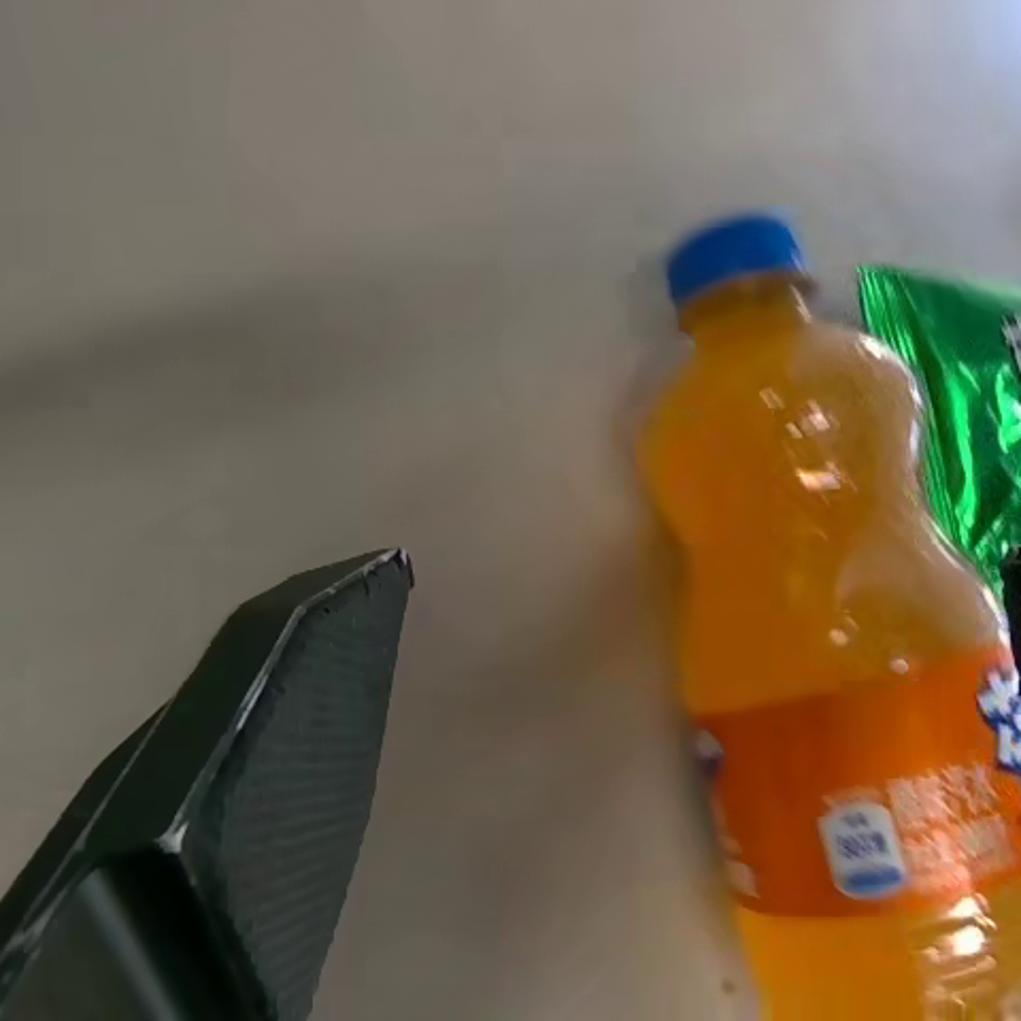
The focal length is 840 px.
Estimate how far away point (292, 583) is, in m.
0.08
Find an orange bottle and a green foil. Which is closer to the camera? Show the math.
Orange bottle: pixel (902, 883), depth: about 12.4 cm
Green foil: pixel (1002, 494), depth: about 17.7 cm
Compare the depths: 12.4 < 17.7
Answer: orange bottle
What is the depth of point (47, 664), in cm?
10.6
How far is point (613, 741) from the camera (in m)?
0.15
